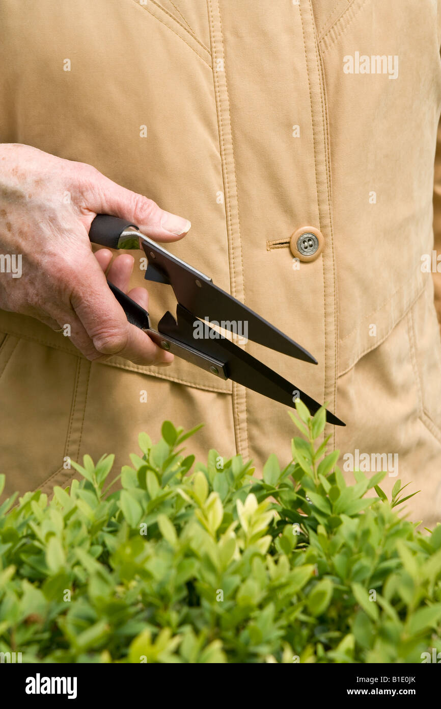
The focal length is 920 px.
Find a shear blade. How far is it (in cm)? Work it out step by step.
Location: (240, 363)
Endpoints: (165, 316), (343, 425)
Apparent span = √((343 − 165)² + (425 − 316)²) = 209 px
Real span ≈ 14.0 cm
Depth = focal length × real span ÷ apparent span = 920 × 14.0 ÷ 209 = 61.6 cm
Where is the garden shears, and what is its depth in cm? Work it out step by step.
Location: (204, 312)
Endpoints: (91, 225), (344, 425)
Apparent span = √((344 − 91)² + (425 − 225)²) = 323 px
Real span ≈ 21.5 cm
Depth = focal length × real span ÷ apparent span = 920 × 21.5 ÷ 323 = 61.2 cm
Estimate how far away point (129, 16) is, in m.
0.64
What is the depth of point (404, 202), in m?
0.74
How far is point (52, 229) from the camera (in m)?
0.62
